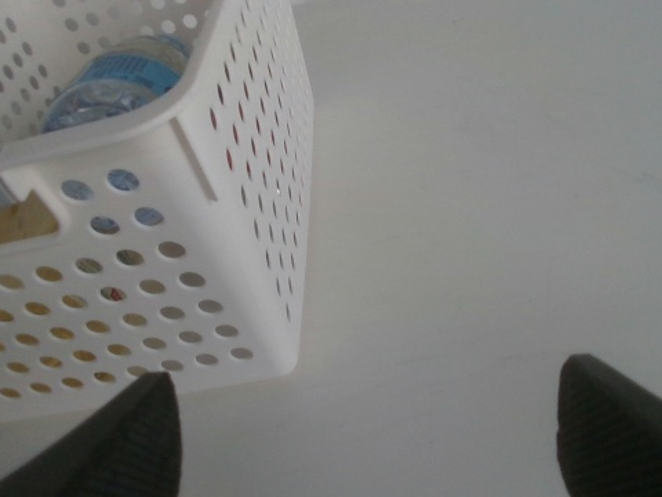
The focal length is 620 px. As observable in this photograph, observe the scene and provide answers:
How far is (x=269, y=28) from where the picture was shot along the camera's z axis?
0.311 m

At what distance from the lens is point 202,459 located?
248mm

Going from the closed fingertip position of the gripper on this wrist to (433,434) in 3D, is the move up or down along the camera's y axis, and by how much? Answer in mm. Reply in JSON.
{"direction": "down", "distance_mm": 39}

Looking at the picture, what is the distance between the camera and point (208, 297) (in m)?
0.239

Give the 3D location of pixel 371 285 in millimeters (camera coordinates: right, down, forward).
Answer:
(19, 17, 293)

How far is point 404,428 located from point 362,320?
59mm

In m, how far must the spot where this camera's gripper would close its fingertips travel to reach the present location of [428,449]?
0.116

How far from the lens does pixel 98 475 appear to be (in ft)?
0.282

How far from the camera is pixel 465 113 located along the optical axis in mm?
380

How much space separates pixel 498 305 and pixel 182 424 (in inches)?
5.57

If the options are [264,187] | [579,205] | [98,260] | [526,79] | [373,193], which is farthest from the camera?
[526,79]

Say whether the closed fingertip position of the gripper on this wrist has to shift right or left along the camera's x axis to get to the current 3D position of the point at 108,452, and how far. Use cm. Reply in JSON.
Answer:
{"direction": "left", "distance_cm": 4.1}

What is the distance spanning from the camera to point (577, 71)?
381 millimetres

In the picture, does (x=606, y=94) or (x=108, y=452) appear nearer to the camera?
(x=108, y=452)

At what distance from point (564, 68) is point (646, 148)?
99 millimetres

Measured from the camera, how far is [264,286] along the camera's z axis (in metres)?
0.251

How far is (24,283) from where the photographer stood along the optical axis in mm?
226

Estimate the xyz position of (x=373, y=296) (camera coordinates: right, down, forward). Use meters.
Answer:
(0.019, 0.022, 0.287)

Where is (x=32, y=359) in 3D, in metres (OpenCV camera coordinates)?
(-0.122, 0.045, 0.262)

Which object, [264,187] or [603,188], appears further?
[603,188]

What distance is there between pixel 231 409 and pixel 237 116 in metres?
0.119

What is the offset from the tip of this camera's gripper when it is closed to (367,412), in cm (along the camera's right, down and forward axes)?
(0.5, 3.4, 12.4)

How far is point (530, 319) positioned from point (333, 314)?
3.43 inches

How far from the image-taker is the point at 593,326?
0.795 feet

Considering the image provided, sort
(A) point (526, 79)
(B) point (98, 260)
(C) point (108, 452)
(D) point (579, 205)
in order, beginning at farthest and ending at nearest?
(A) point (526, 79) > (D) point (579, 205) > (B) point (98, 260) > (C) point (108, 452)

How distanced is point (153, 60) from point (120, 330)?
14.0 cm

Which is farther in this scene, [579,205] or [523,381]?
[579,205]
